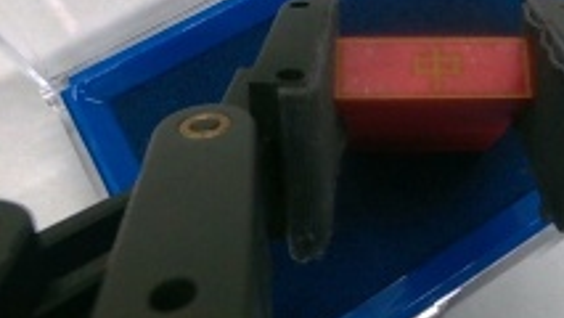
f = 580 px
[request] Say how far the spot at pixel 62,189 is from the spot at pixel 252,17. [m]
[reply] About 0.061m
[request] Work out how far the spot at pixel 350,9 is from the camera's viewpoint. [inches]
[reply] About 5.3in
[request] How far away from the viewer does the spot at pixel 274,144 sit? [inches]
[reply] About 3.4in
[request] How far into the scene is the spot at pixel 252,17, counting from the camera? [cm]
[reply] About 13.5cm
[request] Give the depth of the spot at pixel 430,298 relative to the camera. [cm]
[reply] About 11.8cm
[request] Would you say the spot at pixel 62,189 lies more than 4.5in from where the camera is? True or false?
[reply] True
